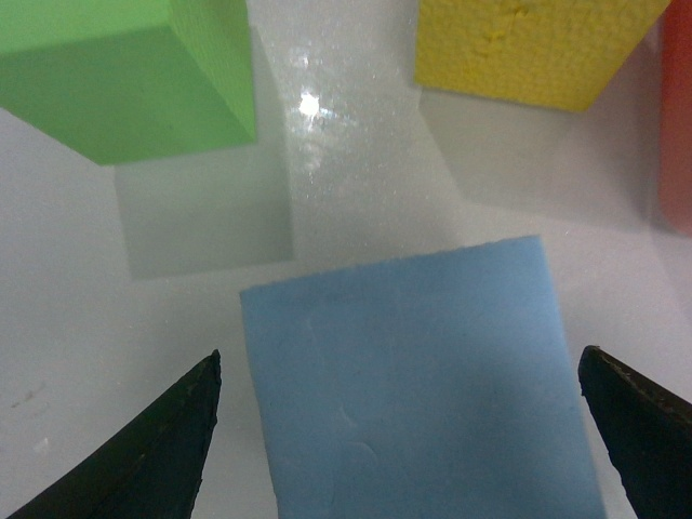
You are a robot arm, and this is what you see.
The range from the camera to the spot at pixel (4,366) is 0.171 meters.
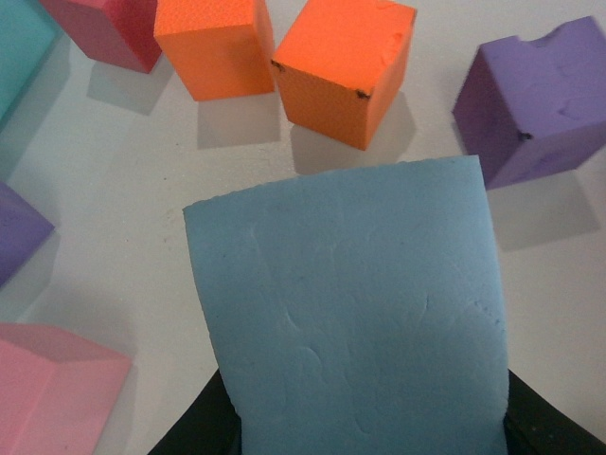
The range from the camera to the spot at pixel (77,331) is 0.242 meters.
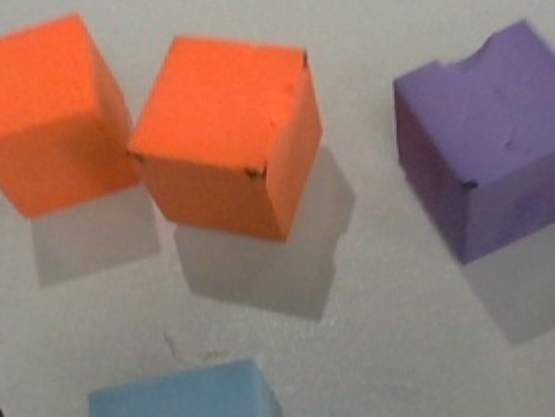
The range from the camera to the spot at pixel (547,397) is 0.317 meters.
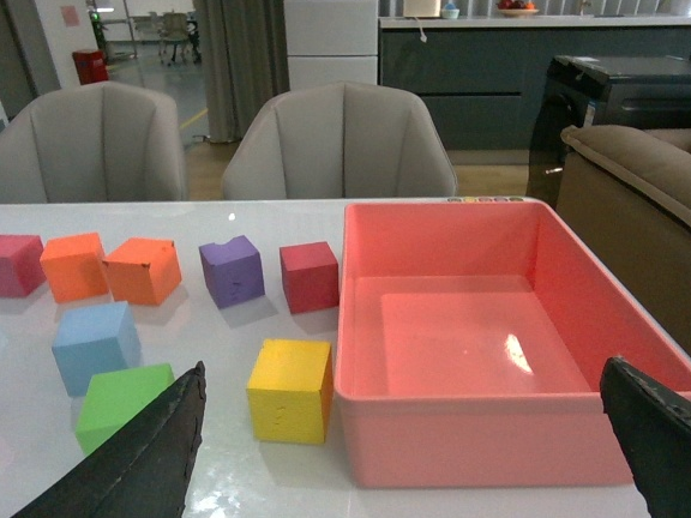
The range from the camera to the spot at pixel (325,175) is 1.086 meters.
